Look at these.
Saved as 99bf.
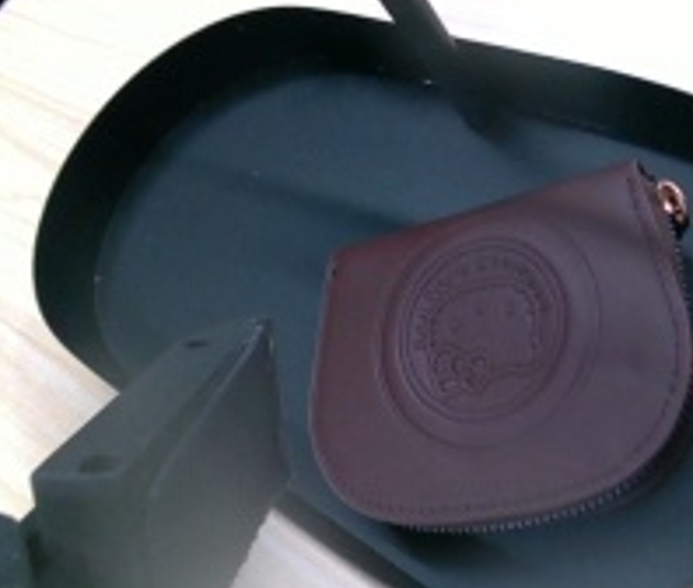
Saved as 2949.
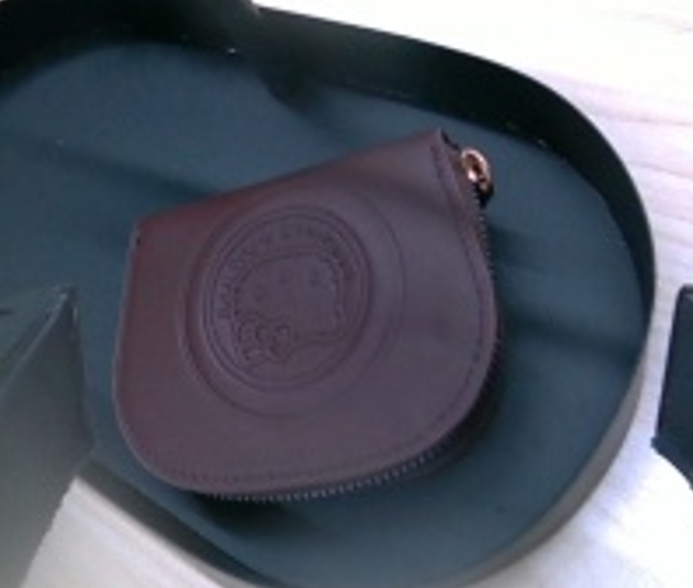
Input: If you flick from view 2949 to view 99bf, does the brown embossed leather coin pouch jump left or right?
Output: Right.
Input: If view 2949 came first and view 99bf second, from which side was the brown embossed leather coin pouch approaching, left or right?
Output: Left.
